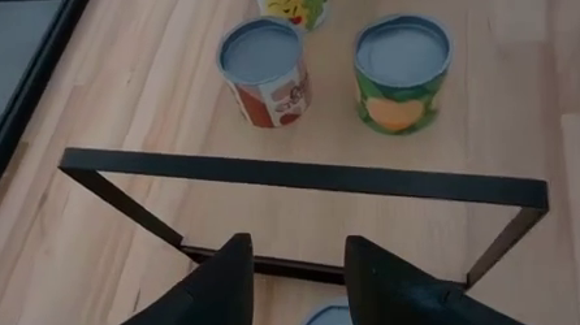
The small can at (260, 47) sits 31.0 cm from the camera.
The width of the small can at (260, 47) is 5.6 cm.
